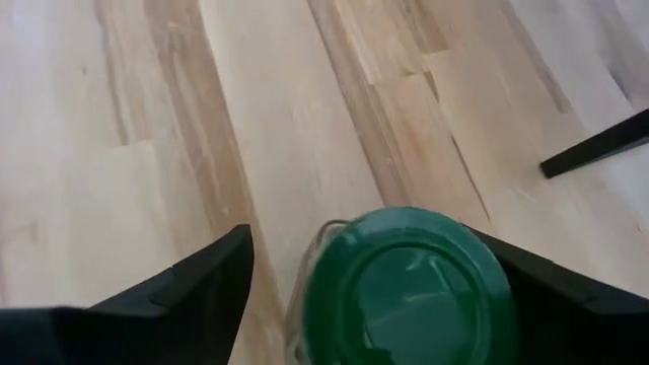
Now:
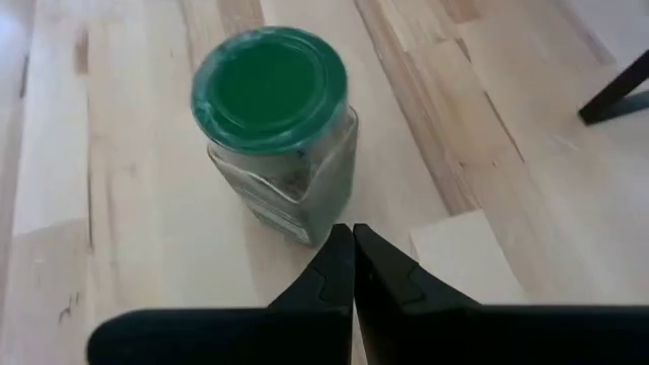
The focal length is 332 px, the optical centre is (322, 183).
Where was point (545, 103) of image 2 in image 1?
[509, 153]
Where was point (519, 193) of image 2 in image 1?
hidden
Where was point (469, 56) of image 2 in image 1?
[436, 94]
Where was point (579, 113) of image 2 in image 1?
[540, 165]
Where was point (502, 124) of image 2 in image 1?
[468, 175]
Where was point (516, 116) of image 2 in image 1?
[482, 166]
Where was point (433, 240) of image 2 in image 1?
hidden
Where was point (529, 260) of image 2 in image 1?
hidden
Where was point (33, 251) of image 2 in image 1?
out of view
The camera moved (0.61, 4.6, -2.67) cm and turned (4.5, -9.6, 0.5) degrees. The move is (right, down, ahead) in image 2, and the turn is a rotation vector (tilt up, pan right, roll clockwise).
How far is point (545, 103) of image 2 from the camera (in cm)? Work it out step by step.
In image 1: (509, 153)
Lens distortion: small
Corrected for the turn = (509, 153) rotated by (-4.5, 9.6, -0.5) degrees = (589, 175)
Parallax in y = 175 - 103 = 72 px
Pixels from centre = 175 - 183 = -8 px
Depth = (focal length × move down - pixels from centre × move ahead) / parallax = (332 × 4.6 - (-8) × (-2.67)) / 72 = (1527.2 - 21.36) / 72 = 1505.84 / 72 = 20.9 cm
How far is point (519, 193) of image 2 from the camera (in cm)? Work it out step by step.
In image 1: hidden, so can't triangulate
Estimated depth ≈ 18.8 cm
